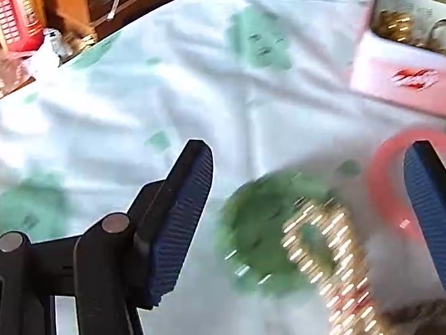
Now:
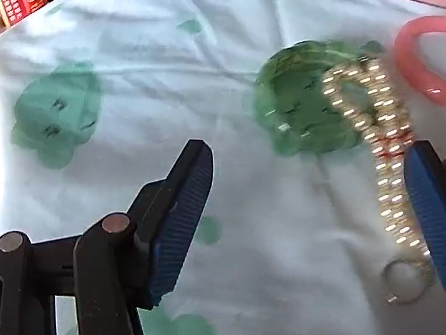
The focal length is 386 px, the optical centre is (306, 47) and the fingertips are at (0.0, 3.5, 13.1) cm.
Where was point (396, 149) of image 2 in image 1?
[349, 304]
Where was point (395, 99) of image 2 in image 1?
[355, 254]
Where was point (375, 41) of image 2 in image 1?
[351, 160]
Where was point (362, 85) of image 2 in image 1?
[324, 235]
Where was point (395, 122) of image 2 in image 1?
[353, 277]
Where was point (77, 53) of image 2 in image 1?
[48, 161]
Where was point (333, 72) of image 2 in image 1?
[296, 217]
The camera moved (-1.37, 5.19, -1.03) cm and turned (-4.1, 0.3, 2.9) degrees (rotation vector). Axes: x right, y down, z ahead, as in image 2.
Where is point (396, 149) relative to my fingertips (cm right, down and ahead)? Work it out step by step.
In image 1: (349, 304)
Lens distortion: too large to triangulate
Depth by eye ≈ 14.5 cm
Right of the camera ≈ 3.5 cm
Down from the camera ≈ 4.0 cm
From the fingertips = (right, down, depth) - fingertips = (3.5, 4.0, 14.5) - (0.0, 3.5, 13.1) = (3.5, 0.5, 1.4) cm
If I closed now, would that point be between the fingertips? maybe
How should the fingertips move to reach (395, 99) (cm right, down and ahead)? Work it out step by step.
In image 1: (355, 254)
Lens distortion: too large to triangulate
Depth by eye ≈ 15.7 cm
Right of the camera = (x - centre x) * depth / focal length = (395 - 306) * 15.7 / 386 = 3.6 cm
Down from the camera = (y - centre y) * depth / focal length = (99 - 47) * 15.7 / 386 = 2.1 cm
From the fingertips = (right, down, depth) - fingertips = (3.6, 2.1, 15.7) - (0.0, 3.5, 13.1) = (3.6, -1.4, 2.6) cm
If I closed now, would that point be between the fingertips? no
